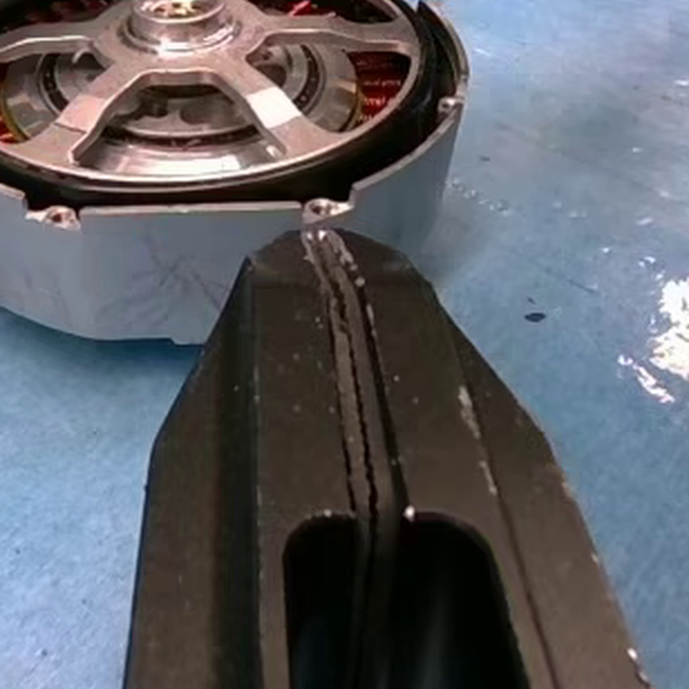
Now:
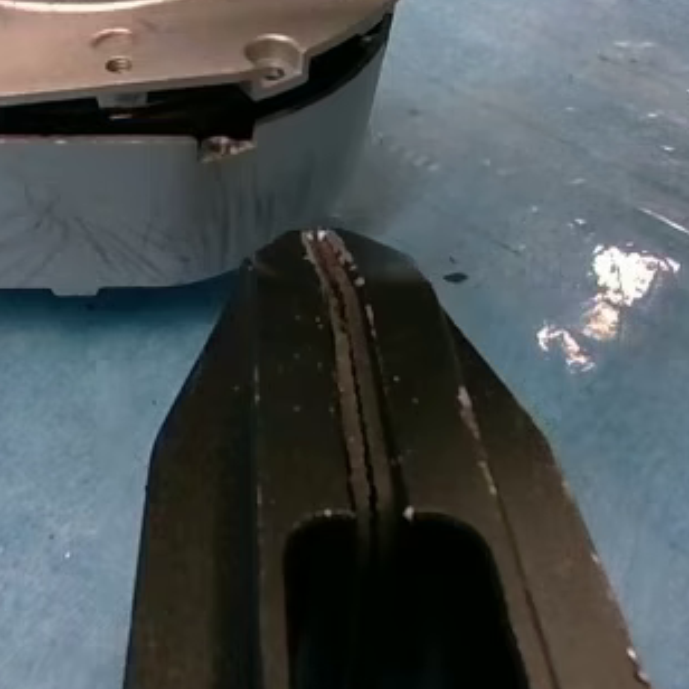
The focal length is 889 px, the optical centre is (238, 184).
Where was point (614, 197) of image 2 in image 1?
[682, 235]
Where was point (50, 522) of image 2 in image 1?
hidden
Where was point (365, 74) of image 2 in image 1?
[445, 135]
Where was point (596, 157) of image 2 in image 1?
[663, 196]
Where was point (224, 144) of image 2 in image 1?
[324, 206]
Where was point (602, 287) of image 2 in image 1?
[675, 323]
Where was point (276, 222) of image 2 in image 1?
hidden
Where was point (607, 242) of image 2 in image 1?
[678, 279]
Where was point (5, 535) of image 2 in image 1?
hidden
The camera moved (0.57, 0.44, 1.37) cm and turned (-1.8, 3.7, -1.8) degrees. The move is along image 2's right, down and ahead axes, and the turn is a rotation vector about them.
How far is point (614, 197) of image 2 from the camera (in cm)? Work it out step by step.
Same point in image 1: (682, 235)
Lens distortion: small
Without the rotation = (682, 235) rotated by (1.8, -3.7, 1.8) degrees = (611, 219)
Parallax in y = 219 - 197 = 22 px
Pixels from centre = 219 - 184 = 35 px
Depth = (focal length * move down - pixels from centre * move ahead) / parallax = (889 * 0.44 - 35 * 1.37) / 22 = (391.16 - 47.95) / 22 = 343.21 / 22 = 15.6 cm
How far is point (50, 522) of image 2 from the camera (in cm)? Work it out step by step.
Same point in image 1: hidden, so can't triangulate
Depth ≈ 9.9 cm
